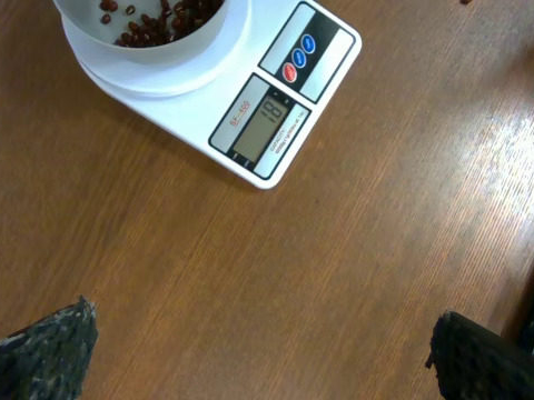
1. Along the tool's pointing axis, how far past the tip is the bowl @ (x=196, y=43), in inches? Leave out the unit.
7.3
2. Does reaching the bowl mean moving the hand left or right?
left
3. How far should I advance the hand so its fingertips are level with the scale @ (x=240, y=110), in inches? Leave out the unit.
8.3
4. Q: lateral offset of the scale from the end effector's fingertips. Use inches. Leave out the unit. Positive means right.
-0.9
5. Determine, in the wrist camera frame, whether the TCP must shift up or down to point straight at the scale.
up
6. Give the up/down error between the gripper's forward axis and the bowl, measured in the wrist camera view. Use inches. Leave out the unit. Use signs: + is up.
2.4
